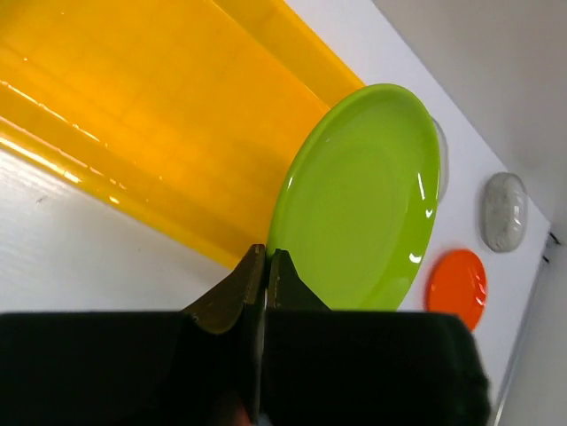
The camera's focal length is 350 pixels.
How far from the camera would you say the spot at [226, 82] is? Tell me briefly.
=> Estimated at 14.3 inches.
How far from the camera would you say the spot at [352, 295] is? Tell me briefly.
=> Estimated at 8.6 inches.
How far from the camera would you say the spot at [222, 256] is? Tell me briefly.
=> Estimated at 14.1 inches.
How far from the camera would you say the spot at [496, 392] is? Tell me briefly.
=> Estimated at 26.0 inches.
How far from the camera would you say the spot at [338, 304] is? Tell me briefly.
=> Estimated at 8.3 inches.
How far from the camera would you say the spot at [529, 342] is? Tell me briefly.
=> Estimated at 29.5 inches.
